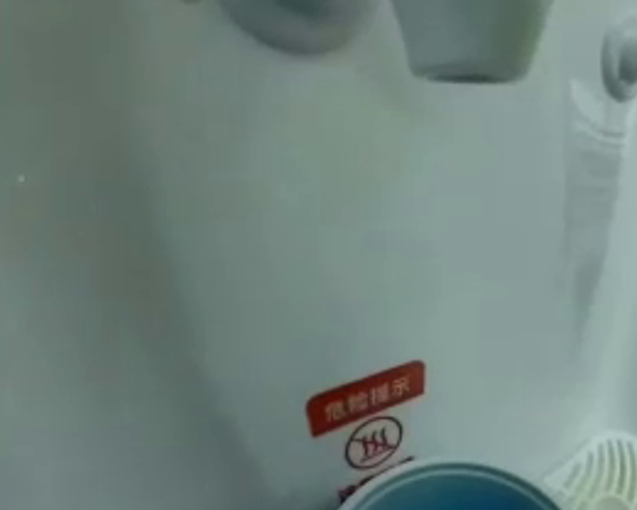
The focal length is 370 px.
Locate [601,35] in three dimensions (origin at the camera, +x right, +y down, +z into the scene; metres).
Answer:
(0.071, -0.069, 0.083)

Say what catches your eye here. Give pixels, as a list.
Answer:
- white water dispenser [28, 241]

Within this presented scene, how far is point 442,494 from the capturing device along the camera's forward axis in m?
0.08

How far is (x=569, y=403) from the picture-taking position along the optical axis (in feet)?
0.40

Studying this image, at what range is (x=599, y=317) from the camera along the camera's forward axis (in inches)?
4.52

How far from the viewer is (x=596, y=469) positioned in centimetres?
13.9

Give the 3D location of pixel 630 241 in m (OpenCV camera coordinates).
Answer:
(0.117, -0.013, 0.113)

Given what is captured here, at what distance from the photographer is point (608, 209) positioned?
0.10 m

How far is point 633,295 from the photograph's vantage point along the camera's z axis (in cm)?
12.3

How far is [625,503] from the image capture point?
4.74 inches

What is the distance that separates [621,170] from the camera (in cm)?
10.0
